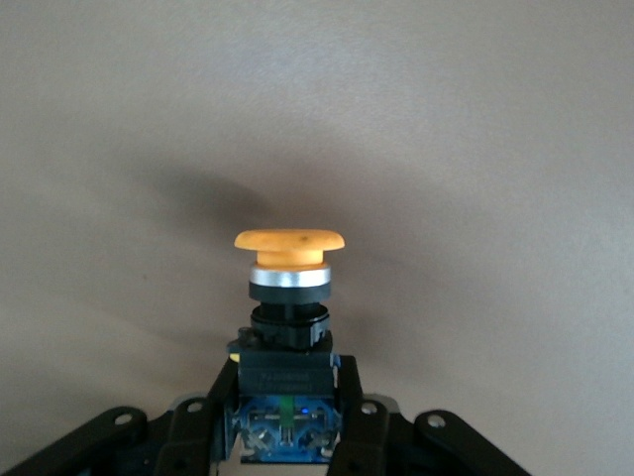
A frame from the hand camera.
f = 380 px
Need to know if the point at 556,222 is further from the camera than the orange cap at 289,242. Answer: yes
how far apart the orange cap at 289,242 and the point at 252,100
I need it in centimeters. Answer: about 6.9 cm
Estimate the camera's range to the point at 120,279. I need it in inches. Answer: about 7.0 in
